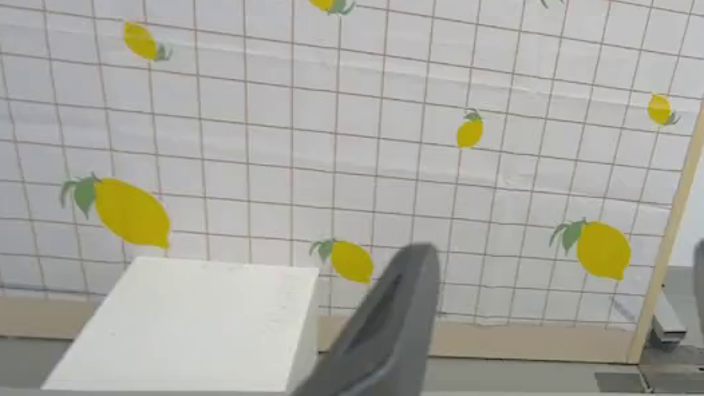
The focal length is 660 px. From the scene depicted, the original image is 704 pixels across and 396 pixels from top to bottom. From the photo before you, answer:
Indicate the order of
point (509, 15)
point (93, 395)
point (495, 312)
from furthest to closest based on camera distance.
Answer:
1. point (495, 312)
2. point (509, 15)
3. point (93, 395)

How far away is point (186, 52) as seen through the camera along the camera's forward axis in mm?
783

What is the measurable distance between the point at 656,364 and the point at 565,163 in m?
0.394

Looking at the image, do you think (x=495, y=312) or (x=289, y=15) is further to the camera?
(x=495, y=312)

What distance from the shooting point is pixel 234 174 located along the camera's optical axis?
84.5 centimetres

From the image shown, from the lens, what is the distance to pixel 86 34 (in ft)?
2.570

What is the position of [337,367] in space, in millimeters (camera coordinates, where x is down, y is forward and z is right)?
(22, 86, -2)

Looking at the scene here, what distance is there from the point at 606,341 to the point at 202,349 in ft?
1.809

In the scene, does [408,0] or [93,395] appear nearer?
[93,395]

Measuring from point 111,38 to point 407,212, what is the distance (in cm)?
37.0

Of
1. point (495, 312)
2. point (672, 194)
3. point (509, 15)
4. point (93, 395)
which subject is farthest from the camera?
point (495, 312)

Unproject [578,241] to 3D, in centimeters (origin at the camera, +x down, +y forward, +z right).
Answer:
(5.7, 84.4, 30.1)

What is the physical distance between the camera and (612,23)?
71.3cm

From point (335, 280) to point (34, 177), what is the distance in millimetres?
360

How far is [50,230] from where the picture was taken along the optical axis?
2.952ft

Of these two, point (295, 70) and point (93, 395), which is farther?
point (295, 70)

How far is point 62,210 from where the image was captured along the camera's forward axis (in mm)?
886

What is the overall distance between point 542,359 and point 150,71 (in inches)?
24.89

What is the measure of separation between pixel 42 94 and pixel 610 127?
0.642 metres

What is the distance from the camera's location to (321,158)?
32.48 inches

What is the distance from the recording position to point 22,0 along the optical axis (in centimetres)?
77.3

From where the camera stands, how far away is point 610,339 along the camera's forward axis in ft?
2.997

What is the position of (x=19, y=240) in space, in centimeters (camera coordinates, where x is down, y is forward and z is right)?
(5.1, 91.0, -38.7)
